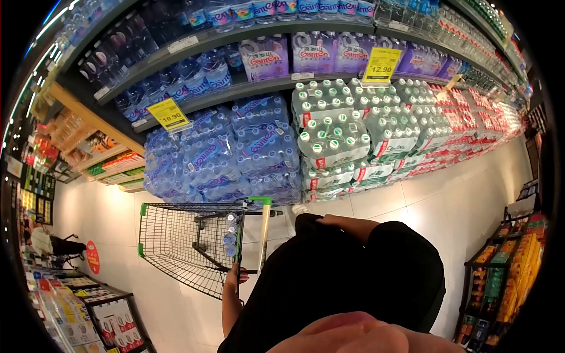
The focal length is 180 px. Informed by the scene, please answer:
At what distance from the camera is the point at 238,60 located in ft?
2.390

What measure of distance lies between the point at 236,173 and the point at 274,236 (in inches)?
35.81

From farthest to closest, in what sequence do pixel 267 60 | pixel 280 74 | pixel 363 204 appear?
pixel 363 204 → pixel 280 74 → pixel 267 60

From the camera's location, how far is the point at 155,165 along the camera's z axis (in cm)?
83.0

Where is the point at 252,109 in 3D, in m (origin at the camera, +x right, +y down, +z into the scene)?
(-0.113, -0.314, 0.832)

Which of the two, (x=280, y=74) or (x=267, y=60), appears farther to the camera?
(x=280, y=74)

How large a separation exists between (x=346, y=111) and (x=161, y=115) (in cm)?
85.7

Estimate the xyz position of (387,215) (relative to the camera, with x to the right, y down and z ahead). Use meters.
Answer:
(1.082, 0.403, 1.478)

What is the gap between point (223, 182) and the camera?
33.89 inches

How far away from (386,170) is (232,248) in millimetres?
963

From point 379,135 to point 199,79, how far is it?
0.806m

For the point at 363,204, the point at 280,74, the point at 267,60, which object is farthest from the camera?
the point at 363,204

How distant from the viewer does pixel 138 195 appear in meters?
1.849

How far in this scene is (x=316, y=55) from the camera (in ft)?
2.028

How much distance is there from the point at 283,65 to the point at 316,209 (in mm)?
1203

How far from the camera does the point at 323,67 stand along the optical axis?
70.6cm

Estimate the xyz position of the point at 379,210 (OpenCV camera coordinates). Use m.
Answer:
(1.008, 0.359, 1.539)

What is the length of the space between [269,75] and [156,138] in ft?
2.329

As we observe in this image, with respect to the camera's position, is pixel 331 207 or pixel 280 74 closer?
pixel 280 74

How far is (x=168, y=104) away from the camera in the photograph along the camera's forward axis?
0.669 meters

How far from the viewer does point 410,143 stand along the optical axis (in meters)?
0.647

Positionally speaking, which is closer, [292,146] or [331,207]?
[292,146]

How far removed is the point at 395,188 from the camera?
1503 millimetres
